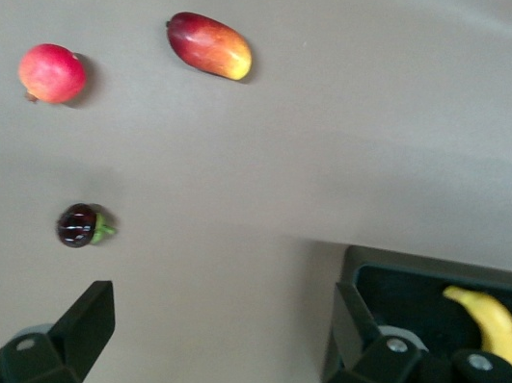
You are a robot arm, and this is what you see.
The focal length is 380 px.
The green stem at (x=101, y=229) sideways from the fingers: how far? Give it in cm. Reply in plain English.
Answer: 19.7 cm to the left, approximately.
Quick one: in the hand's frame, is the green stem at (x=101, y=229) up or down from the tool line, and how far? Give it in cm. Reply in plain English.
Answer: It's 6.7 cm down.
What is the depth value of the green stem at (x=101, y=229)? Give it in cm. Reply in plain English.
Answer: 53.0 cm.
